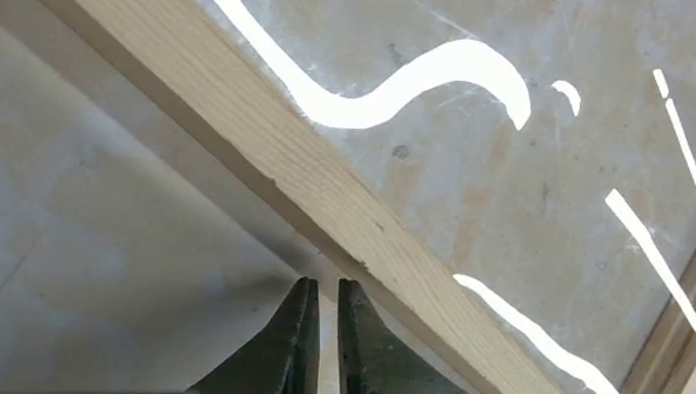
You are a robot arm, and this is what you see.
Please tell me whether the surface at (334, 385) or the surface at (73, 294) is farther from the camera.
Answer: the surface at (334, 385)
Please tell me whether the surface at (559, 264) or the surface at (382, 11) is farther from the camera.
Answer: the surface at (559, 264)
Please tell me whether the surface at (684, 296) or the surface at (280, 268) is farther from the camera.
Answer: the surface at (684, 296)
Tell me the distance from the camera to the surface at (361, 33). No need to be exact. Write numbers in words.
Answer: fifteen centimetres
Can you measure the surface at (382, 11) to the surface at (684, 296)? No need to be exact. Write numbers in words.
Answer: twenty-two centimetres
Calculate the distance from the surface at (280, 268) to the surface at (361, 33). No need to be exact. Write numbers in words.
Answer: six centimetres
